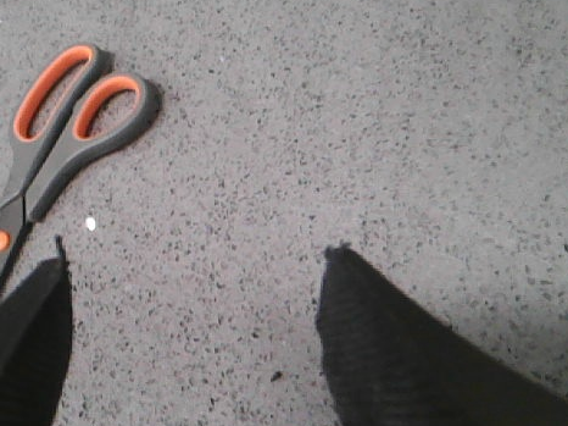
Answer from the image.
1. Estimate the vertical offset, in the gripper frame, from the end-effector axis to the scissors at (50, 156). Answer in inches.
down by 1.9
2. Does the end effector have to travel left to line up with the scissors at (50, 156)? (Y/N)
Y
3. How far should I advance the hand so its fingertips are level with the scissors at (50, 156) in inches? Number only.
7.4
